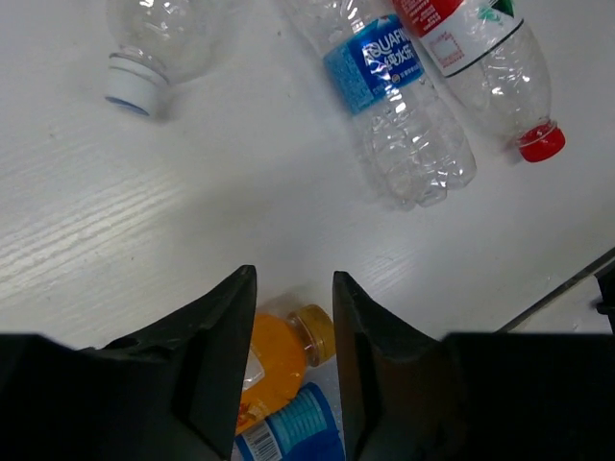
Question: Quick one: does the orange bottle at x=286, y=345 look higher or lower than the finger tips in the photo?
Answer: The orange bottle at x=286, y=345 is lower in the photo.

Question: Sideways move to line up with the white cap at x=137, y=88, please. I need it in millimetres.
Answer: For the white cap at x=137, y=88: 86 mm to the left.

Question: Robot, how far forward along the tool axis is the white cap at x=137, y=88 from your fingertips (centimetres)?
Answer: Estimated 10.6 cm.

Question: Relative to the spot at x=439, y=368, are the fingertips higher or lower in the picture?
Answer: The fingertips are higher in the picture.

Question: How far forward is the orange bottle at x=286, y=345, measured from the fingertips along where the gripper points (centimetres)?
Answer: 1.3 cm.

